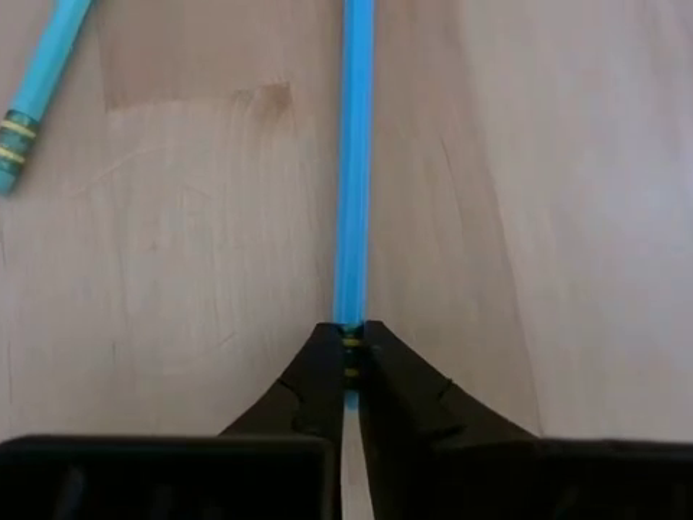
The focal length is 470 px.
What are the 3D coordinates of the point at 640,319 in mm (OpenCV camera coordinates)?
(67, 14, 113)

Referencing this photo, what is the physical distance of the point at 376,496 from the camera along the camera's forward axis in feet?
0.271

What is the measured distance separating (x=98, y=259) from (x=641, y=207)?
128 millimetres

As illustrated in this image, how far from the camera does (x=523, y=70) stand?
0.387 ft

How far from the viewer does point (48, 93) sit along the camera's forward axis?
0.105 metres

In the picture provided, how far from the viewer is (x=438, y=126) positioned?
0.375 feet

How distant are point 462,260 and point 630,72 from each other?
0.207 ft

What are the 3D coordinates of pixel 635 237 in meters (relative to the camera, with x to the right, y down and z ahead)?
(0.067, -0.005, 0.115)

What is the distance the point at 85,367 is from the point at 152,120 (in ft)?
0.196

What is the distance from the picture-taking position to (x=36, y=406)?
3.89 inches

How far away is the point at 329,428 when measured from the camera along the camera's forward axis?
0.199 feet

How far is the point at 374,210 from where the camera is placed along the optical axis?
0.363ft

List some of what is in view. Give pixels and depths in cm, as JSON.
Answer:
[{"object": "light-blue pencil", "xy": [352, 174], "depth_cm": 10.9}]

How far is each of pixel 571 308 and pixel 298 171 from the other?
7.1 cm

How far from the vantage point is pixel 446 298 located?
0.109 metres
